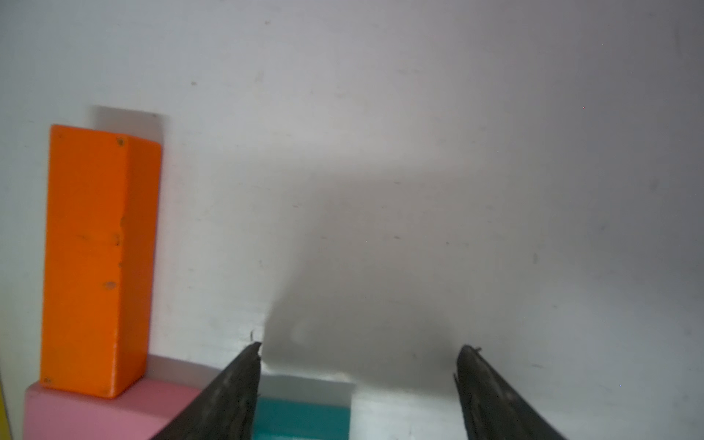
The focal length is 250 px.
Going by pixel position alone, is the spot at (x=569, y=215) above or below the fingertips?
Above.

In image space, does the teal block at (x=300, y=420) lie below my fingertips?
Yes.

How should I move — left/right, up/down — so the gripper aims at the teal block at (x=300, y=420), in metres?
Left by 0.024 metres / down by 0.016 metres.

